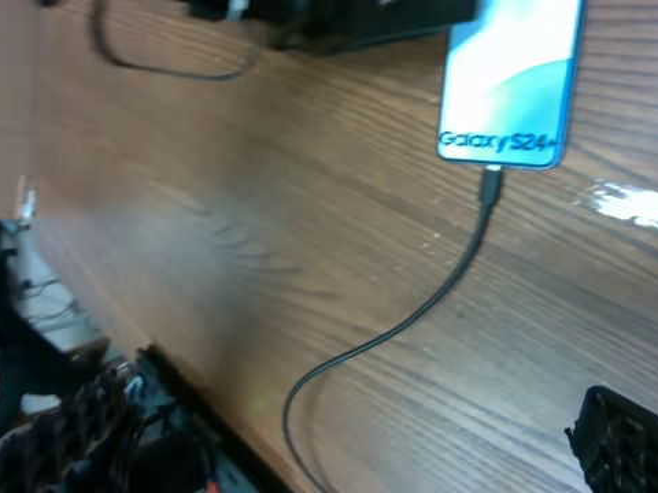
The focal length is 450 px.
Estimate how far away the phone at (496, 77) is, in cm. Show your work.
Actual span ≈ 7.3 cm
Edge pixels: (446, 72), (571, 86)
Apparent span = √((571 − 446)² + (86 − 72)²) = 126 px
Distance = focal length × actual span ÷ apparent span = 450 × 7.3 ÷ 126 = 26.1 cm
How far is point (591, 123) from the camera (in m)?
0.23
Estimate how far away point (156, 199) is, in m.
0.50
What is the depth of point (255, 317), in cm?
41.6
